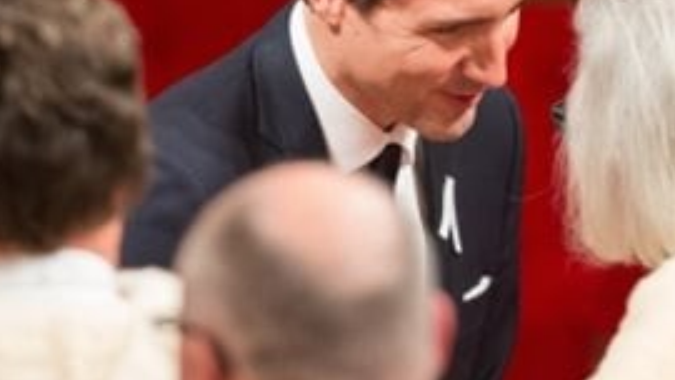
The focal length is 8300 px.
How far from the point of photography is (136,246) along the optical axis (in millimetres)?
7786

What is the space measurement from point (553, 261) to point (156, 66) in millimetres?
1999

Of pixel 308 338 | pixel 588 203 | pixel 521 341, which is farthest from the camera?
pixel 521 341

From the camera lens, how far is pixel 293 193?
5.13 meters

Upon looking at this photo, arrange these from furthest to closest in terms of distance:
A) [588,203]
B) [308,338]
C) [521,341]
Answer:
[521,341]
[588,203]
[308,338]

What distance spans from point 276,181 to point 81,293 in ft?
2.40

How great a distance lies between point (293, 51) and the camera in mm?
8289

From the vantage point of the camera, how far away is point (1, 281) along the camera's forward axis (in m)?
5.88

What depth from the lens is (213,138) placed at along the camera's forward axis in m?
8.11

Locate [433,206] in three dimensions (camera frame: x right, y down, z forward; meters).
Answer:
(0.10, 0.02, 8.55)

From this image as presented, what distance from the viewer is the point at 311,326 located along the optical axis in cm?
506

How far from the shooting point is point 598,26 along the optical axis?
26.1ft

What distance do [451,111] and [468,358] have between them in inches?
17.5

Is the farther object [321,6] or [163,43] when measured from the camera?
[163,43]

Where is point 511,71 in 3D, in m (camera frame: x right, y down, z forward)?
(0.25, -0.17, 11.91)

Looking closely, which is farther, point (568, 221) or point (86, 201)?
point (568, 221)

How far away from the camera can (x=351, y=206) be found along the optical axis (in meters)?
5.12

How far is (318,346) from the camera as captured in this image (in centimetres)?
506

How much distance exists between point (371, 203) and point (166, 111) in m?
3.02

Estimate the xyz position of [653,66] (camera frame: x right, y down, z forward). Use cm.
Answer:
(30, -12, 778)

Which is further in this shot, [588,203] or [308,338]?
[588,203]

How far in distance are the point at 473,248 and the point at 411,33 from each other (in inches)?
19.4

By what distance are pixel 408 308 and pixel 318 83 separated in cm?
317
